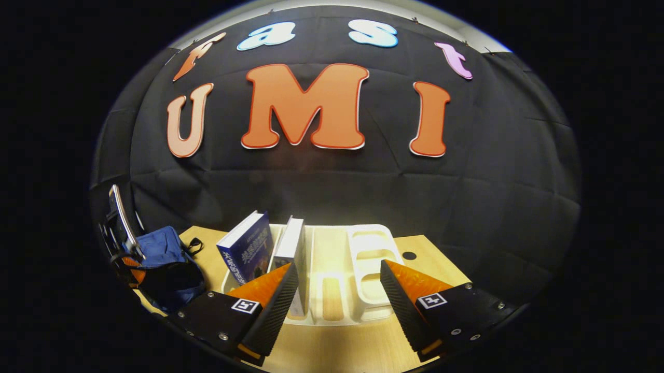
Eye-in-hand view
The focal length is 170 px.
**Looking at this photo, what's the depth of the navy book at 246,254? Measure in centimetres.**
26.0 centimetres.

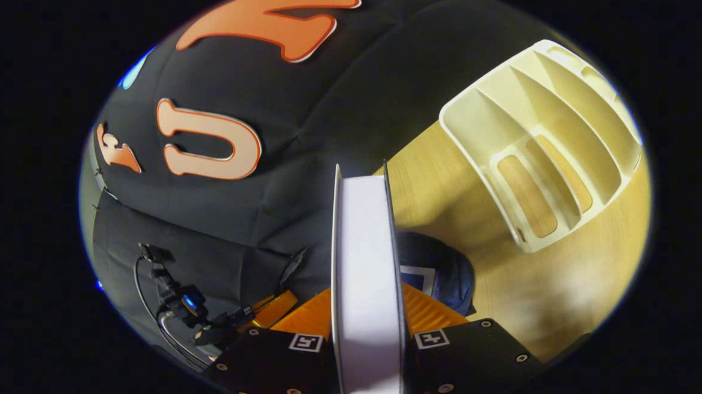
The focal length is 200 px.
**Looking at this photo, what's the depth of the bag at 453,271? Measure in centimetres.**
27.1 centimetres.

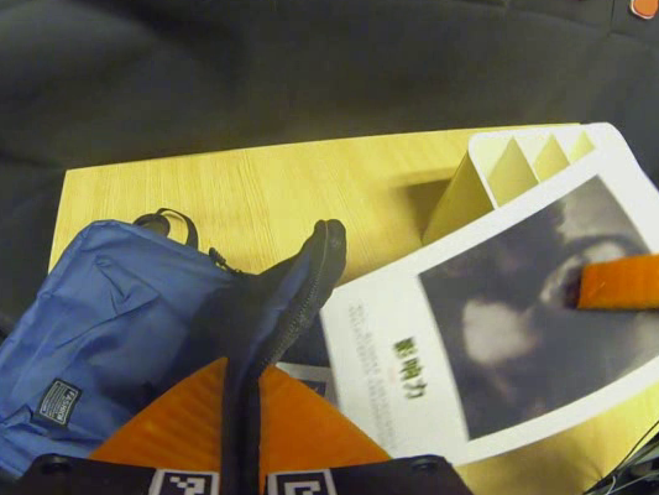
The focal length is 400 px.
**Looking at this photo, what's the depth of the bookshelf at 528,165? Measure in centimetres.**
45.4 centimetres.

